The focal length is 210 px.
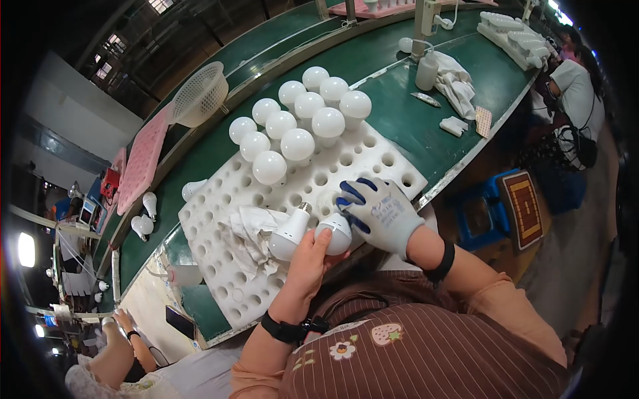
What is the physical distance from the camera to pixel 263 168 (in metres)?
0.366

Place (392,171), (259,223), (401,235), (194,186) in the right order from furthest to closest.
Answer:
(194,186) → (392,171) → (259,223) → (401,235)

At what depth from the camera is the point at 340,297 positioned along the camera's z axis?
378mm

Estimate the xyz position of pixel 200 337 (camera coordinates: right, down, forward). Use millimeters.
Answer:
(-385, 426, 472)

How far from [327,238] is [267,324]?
0.175 m

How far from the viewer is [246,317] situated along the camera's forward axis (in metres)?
0.391

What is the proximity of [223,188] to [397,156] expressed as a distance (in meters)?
0.421

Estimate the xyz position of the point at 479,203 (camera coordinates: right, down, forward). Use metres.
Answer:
(0.866, -0.009, 0.869)

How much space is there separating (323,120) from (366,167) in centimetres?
13.3

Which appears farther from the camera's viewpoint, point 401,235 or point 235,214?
point 235,214

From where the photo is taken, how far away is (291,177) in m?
0.448

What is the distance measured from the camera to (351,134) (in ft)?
1.449

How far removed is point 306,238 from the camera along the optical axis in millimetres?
353

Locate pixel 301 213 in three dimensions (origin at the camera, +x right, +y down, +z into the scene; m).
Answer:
(-0.037, 0.015, 0.388)

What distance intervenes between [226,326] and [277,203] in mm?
398

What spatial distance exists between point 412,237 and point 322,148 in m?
0.277

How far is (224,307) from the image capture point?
1.321 feet

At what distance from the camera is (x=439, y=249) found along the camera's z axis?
0.264 metres

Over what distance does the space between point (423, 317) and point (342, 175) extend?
1.015 feet

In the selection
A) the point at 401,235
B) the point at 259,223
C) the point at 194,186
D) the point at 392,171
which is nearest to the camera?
the point at 401,235

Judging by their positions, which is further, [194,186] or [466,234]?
[466,234]

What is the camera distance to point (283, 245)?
354 mm
